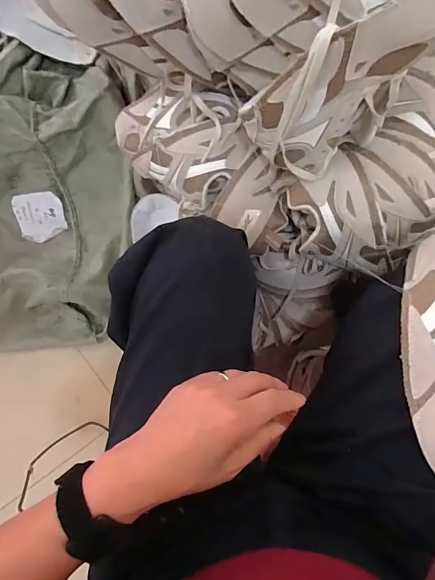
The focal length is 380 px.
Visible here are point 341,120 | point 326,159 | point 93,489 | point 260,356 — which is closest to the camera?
point 93,489

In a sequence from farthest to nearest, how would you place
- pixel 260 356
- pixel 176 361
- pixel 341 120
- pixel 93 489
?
pixel 260 356
pixel 341 120
pixel 176 361
pixel 93 489

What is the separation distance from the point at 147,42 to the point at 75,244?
43.5 cm

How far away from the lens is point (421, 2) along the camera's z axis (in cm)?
26.8

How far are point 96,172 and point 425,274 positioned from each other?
62.8 cm

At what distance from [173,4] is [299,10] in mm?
122

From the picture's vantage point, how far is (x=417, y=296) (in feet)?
1.135

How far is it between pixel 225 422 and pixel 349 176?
0.313m

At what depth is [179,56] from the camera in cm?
44.0

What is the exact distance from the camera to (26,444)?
0.773 metres

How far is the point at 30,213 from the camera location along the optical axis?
77.3 centimetres

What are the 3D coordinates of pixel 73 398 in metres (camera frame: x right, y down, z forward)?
(-0.297, 0.232, 0.770)

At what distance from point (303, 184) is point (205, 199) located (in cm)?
13.5

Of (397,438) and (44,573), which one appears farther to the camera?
(397,438)

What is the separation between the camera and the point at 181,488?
24.7 cm

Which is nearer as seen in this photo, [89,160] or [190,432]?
[190,432]

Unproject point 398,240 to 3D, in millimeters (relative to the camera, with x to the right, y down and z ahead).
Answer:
(217, -54, 460)

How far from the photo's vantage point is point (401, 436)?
35.0 cm

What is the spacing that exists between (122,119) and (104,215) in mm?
217

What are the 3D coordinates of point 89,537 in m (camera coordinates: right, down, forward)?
(-0.086, 0.169, 0.240)

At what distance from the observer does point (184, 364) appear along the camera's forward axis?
326mm

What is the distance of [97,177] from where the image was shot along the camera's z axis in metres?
0.769

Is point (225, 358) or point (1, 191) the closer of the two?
point (225, 358)
